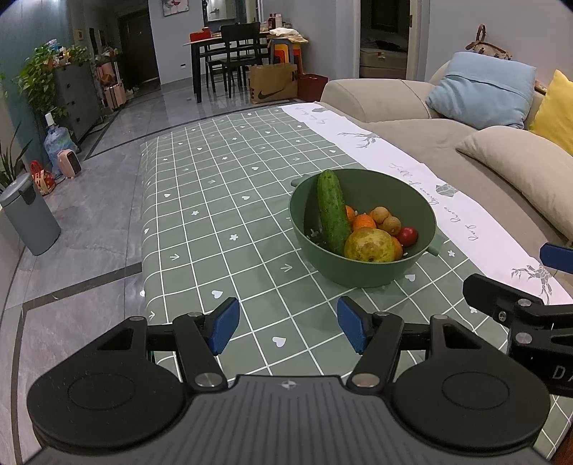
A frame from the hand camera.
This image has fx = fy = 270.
### What's the range from the camera to the checked counter at pixel x=201, y=229 (meters)?
0.430 meters.

### Find the distance between point x=456, y=233 and the camera. Give it in meters.
0.400 meters.

### How far back from point x=387, y=177 is point x=228, y=111 along the optical axis (meters)?
1.833 meters.

### Camera distance of point x=259, y=81 (meters)?
2.161 meters.

### What's the camera's distance to point x=426, y=142 (meters)?
0.659 meters.

### Relative to the camera, is point x=237, y=233 nearer than point x=510, y=324?
Nope.

### Roughly how far is point x=456, y=233 from the checked counter at pixel x=201, y=229 in the actual scene (meters)?
0.438 meters.

